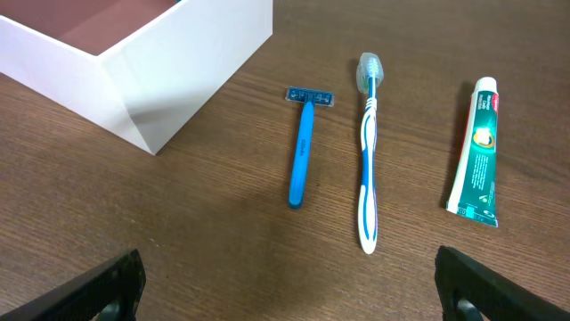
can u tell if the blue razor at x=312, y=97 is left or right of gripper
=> The blue razor at x=312, y=97? right.
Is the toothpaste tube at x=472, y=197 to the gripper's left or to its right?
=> Right, no doubt.
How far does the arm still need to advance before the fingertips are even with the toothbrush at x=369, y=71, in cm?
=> The toothbrush at x=369, y=71: 20.1 centimeters.
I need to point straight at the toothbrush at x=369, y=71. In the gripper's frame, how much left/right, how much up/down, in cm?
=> The sideways and vertical offset from the gripper's axis to the toothbrush at x=369, y=71 is 7.8 centimeters right and 3.5 centimeters up.
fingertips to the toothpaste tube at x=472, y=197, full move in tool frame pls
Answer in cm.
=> You'd move 13.8 centimeters right, 4.1 centimeters down and 10.8 centimeters forward.
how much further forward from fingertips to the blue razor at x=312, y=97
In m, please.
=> Approx. 0.188 meters.
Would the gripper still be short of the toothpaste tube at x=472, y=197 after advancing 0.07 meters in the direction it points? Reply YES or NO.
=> YES.
